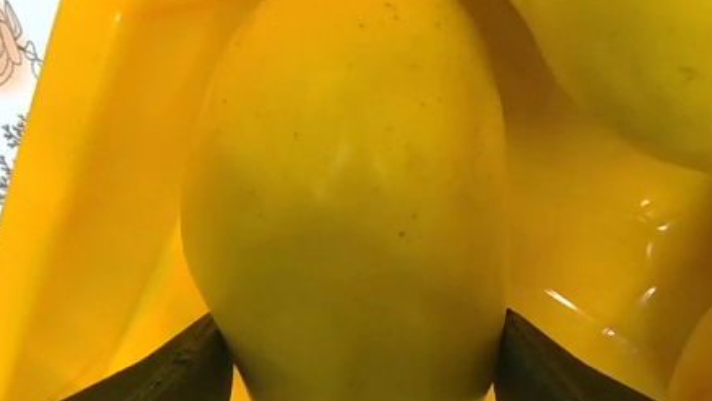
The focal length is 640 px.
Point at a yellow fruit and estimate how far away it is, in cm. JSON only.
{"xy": [346, 235], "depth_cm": 10.1}
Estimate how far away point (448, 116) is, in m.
0.101
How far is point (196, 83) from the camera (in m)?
0.128
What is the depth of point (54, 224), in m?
0.113
